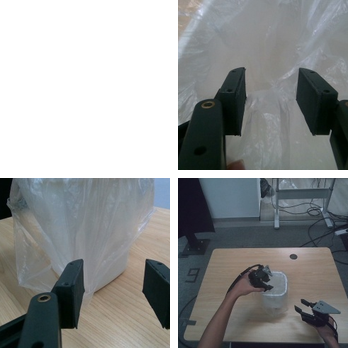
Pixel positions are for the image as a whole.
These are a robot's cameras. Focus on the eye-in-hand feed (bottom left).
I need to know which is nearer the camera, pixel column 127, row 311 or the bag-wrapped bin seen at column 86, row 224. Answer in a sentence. Out of pixel column 127, row 311 and the bag-wrapped bin seen at column 86, row 224, closest to the camera is the bag-wrapped bin seen at column 86, row 224.
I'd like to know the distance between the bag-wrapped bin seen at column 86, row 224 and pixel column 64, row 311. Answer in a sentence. A straight line from the bag-wrapped bin seen at column 86, row 224 to pixel column 64, row 311 would be 0.092 meters long.
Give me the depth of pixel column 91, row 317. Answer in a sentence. The depth of pixel column 91, row 317 is 0.192 meters.
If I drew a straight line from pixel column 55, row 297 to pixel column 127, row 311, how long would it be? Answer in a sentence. The vector from pixel column 55, row 297 to pixel column 127, row 311 has a length of 0.147 meters.
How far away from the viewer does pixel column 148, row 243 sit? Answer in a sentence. The camera sees pixel column 148, row 243 at a depth of 0.320 meters.
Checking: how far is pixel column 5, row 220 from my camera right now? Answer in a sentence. By my estimate, pixel column 5, row 220 is 0.521 meters from the camera.
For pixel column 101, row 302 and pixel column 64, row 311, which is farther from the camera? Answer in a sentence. Looking at pixel column 101, row 302 and pixel column 64, row 311, the one further back is pixel column 101, row 302.
